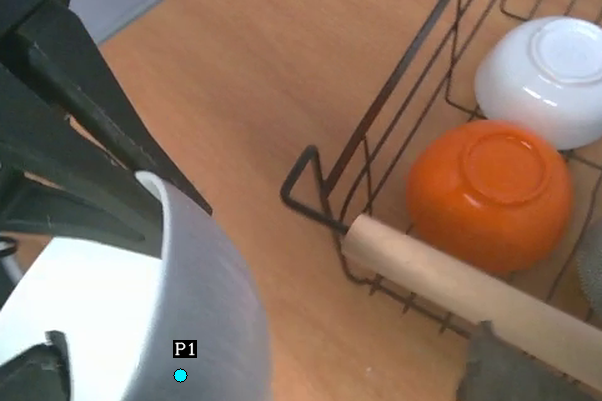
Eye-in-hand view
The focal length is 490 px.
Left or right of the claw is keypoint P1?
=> left
